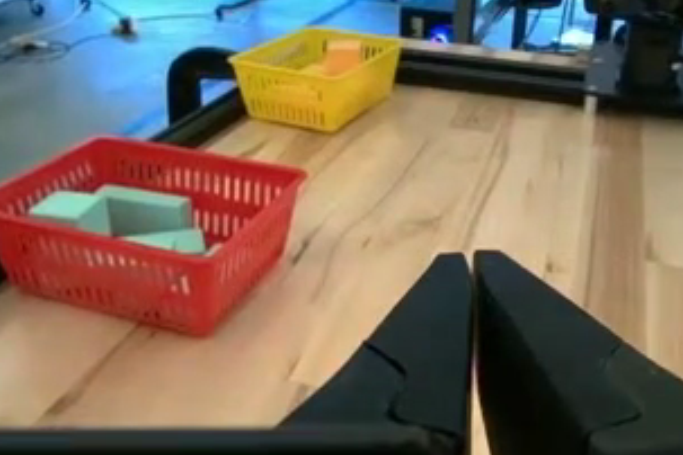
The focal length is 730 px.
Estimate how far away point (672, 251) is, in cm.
48.4
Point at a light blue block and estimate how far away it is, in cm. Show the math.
Position in the image: (75, 208)
Opposite edges: (38, 204), (109, 216)
Apparent size = sqrt((109 - 38)^2 + (216 - 204)^2) = 72 px
Actual size: about 3.8 cm
Distance from the camera = focal length * actual size / apparent size = 730 * 3.8 / 72 = 38.5 cm
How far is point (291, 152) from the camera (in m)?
0.611
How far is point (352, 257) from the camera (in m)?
0.462
